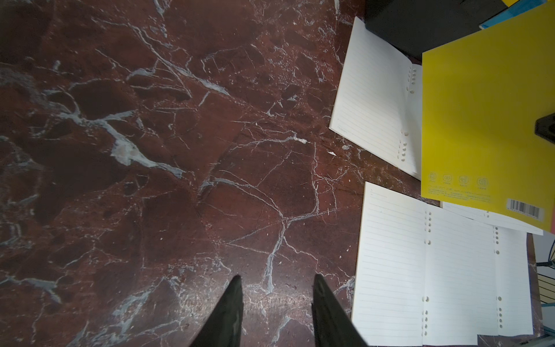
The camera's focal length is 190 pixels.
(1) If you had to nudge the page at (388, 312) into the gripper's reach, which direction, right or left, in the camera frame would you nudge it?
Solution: Left.
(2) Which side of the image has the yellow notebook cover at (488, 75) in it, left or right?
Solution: Right.
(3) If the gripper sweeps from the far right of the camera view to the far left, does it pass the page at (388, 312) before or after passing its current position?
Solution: Before.
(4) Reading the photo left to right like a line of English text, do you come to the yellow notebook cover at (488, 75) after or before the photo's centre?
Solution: After.
